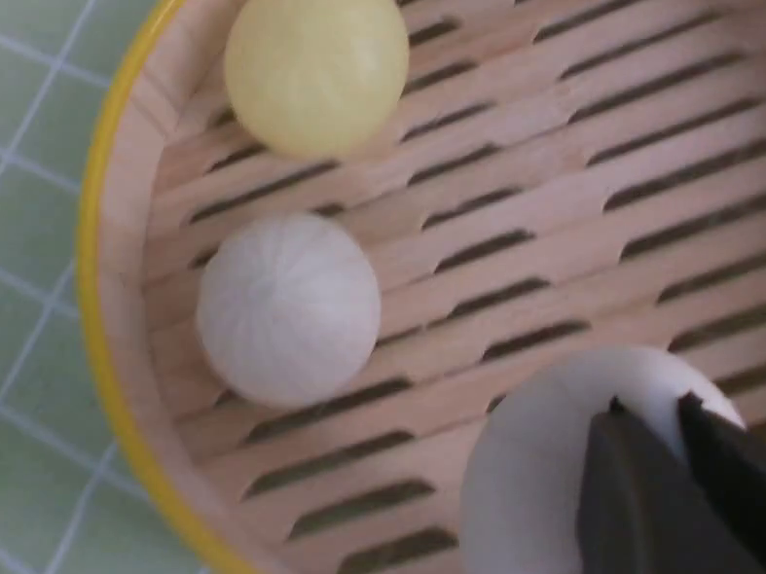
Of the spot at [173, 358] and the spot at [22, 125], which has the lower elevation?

The spot at [22, 125]

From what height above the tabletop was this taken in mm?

299 millimeters

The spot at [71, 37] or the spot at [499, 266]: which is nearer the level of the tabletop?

The spot at [71, 37]

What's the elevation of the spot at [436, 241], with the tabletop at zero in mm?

24 millimeters

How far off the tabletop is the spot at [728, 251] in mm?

23 millimeters

